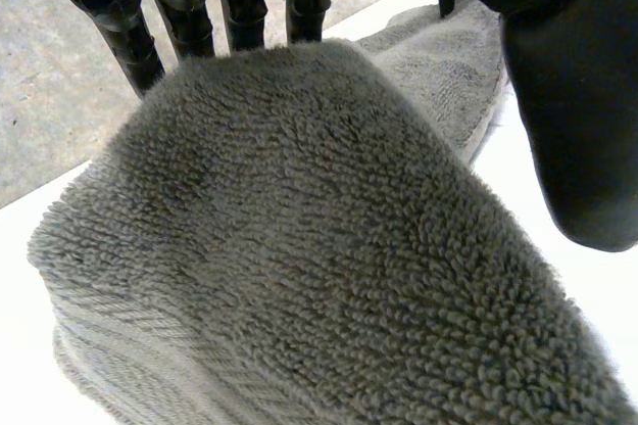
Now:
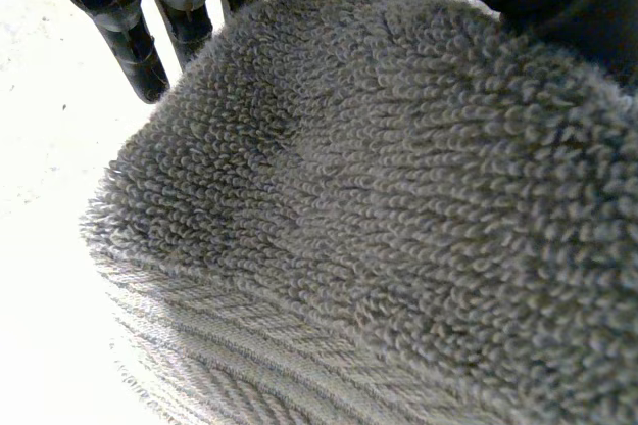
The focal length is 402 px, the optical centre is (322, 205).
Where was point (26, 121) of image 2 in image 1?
out of view
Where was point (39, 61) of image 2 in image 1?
out of view
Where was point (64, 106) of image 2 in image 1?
[15, 121]
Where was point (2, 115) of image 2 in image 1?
out of view
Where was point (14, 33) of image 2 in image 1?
out of view
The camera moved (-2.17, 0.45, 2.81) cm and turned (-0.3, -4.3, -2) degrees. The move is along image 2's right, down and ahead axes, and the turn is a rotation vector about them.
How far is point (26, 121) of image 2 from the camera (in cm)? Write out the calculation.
Same point in image 1: out of view, so can't triangulate
Depth ≈ 58.9 cm
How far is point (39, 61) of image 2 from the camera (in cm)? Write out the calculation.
Same point in image 1: out of view, so can't triangulate
Depth ≈ 57.6 cm
